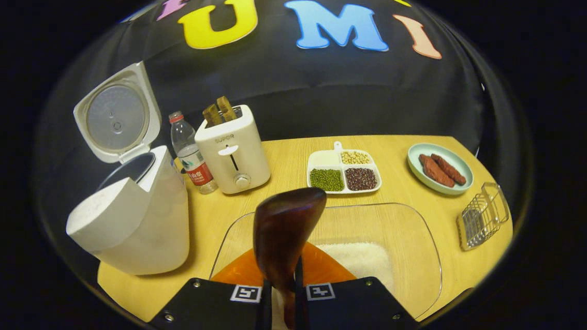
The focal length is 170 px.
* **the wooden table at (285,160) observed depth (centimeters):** 44.6
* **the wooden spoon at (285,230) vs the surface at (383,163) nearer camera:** wooden spoon at (285,230)
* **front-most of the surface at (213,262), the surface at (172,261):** surface at (172,261)
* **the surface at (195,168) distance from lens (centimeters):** 30.0
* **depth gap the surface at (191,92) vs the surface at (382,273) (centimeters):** 33.4
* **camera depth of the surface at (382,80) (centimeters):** 47.4
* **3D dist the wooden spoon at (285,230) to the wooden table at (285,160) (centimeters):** 38.4
